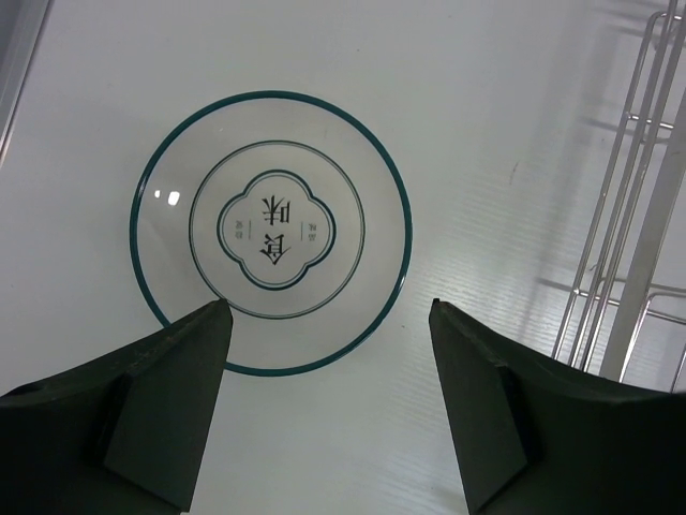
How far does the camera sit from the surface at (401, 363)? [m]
0.277 m

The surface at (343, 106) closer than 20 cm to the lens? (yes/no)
no

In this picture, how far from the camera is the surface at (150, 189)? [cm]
28.5 cm

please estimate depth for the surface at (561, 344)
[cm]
26.9 cm

